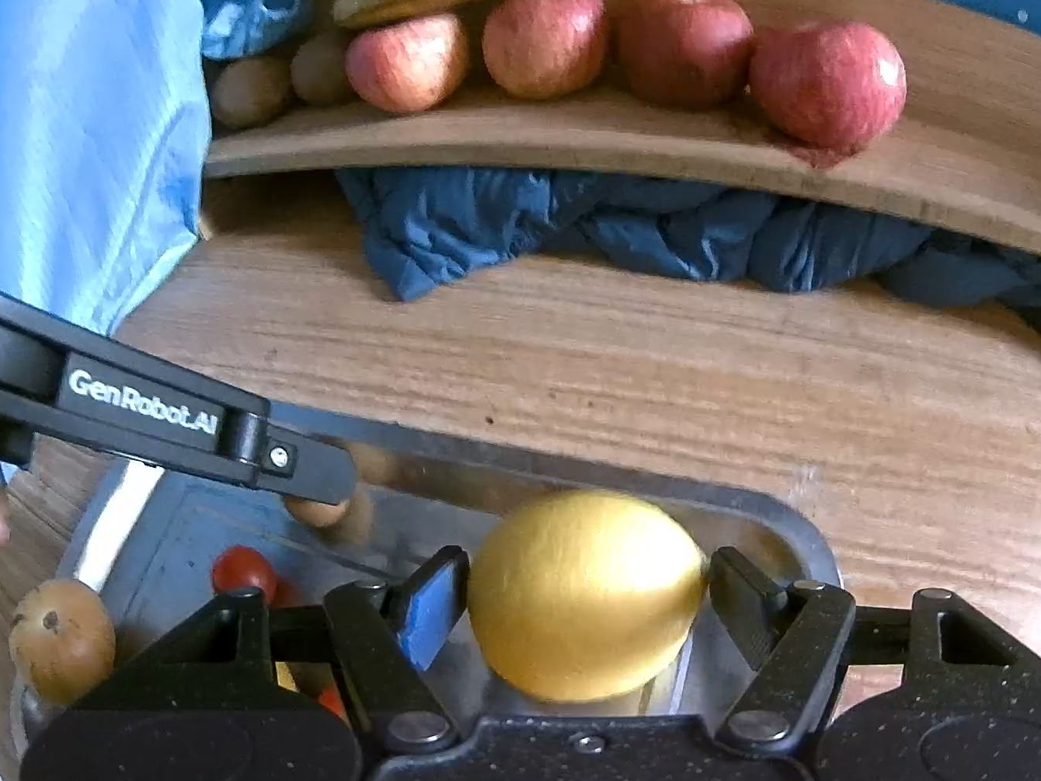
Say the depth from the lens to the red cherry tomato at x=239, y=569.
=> 17.6 centimetres.
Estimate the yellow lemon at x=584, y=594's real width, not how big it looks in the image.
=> 5.2 centimetres.
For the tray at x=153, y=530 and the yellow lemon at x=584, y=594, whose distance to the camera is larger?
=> The tray.
